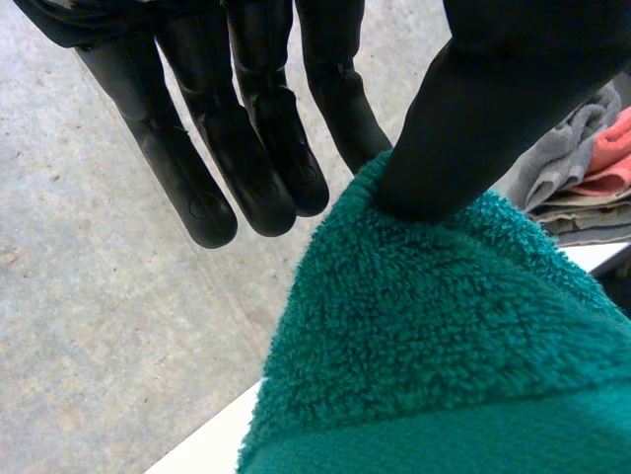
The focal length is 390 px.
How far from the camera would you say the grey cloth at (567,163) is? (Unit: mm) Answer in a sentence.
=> The grey cloth at (567,163) sits about 579 mm away.
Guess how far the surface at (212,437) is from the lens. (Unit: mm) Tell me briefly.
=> About 646 mm.
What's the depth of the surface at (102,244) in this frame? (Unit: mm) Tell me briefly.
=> Around 636 mm.
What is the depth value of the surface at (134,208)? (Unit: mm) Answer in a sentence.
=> The camera is 660 mm from the surface at (134,208).
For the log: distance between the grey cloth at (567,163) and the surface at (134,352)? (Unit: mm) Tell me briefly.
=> Approximately 757 mm.
